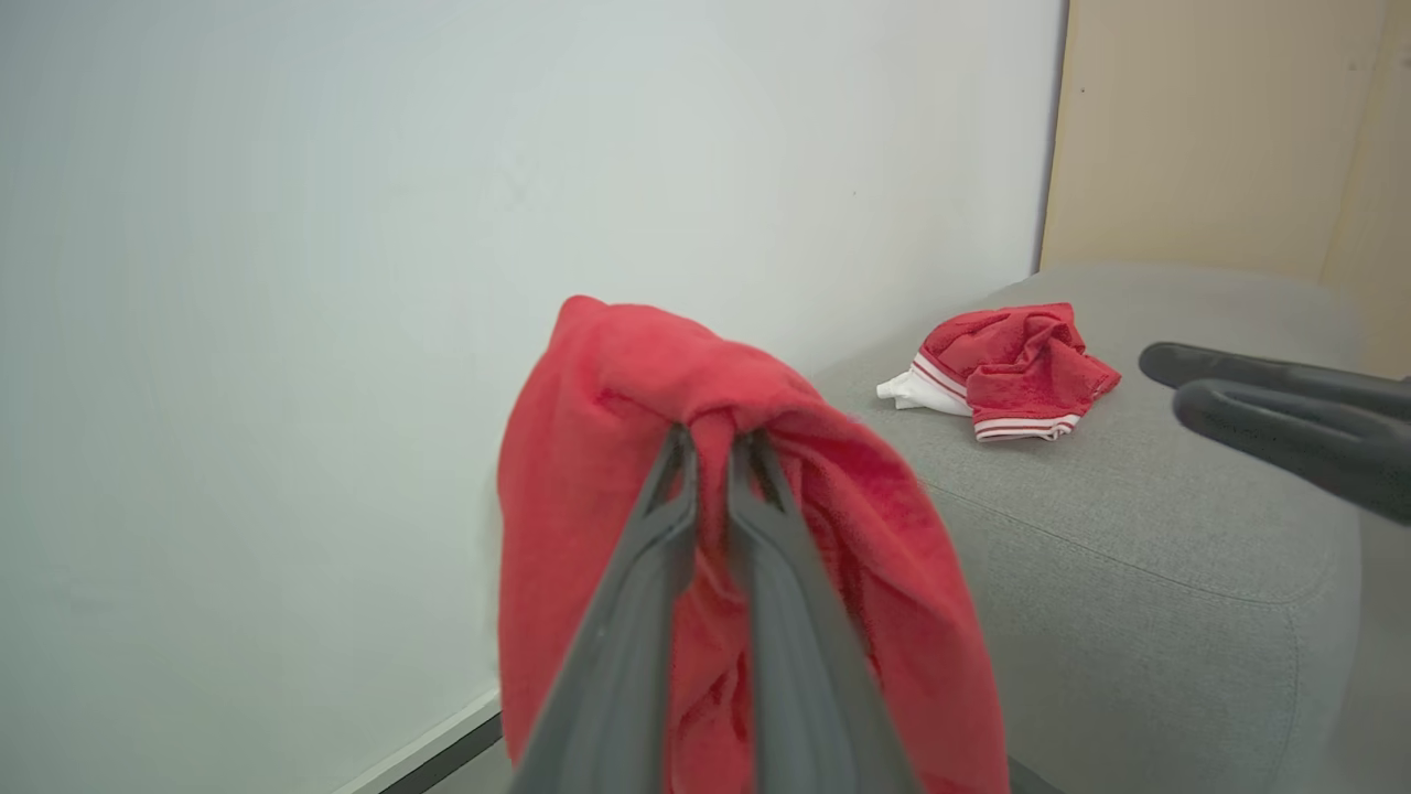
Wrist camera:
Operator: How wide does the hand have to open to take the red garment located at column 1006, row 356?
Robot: 4.5 inches
